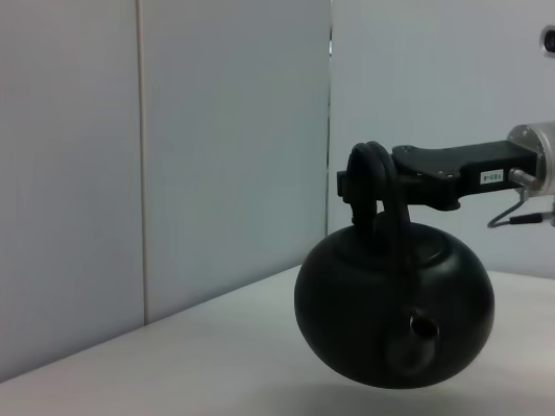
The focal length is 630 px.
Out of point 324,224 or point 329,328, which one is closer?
point 329,328

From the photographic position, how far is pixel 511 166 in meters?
0.412

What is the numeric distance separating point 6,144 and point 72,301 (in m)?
0.152

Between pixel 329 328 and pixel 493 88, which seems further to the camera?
pixel 493 88

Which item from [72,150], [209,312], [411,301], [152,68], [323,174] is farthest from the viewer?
[323,174]

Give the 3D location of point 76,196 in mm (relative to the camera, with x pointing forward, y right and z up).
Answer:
(551, -175, 10)

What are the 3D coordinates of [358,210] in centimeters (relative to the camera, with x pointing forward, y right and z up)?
(41.1, 5.2, -0.1)

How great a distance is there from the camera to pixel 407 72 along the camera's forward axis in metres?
0.892

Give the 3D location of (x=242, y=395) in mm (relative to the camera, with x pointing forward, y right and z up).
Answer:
(482, -27, -142)

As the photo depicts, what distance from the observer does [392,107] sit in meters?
0.911

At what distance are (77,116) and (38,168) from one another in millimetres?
60

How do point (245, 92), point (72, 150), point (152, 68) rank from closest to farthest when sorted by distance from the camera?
point (72, 150) → point (152, 68) → point (245, 92)

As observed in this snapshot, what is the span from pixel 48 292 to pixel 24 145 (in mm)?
126

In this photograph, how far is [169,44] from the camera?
63.4 centimetres

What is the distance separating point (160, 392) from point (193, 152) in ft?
0.920

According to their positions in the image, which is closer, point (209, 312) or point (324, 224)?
point (209, 312)

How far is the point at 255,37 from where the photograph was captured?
76.6 centimetres

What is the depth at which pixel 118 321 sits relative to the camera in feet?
1.995

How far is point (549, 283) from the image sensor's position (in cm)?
80.5

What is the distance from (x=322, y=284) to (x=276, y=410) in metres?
0.121

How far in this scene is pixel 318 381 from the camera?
50.9cm

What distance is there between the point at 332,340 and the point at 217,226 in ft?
1.195

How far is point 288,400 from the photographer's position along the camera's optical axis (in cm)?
47.5
